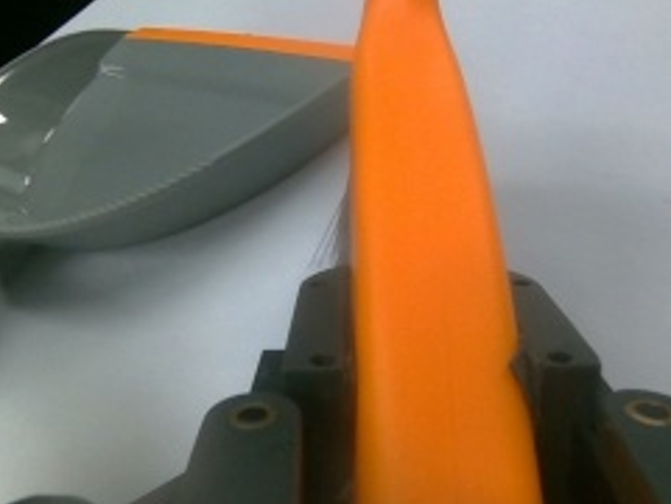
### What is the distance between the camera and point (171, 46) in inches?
11.8 inches, roughly.

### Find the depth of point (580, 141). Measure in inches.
Maybe 7.1 inches.

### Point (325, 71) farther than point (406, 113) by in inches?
Just about 5.0 inches.

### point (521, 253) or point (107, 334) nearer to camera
That would be point (521, 253).

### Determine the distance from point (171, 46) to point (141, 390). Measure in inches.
Around 7.4 inches.

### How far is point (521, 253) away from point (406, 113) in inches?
Around 2.6 inches, point to point.

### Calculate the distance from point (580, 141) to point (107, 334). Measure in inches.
Close to 6.2 inches.

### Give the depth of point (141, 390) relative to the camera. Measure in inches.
Looks like 6.8 inches.

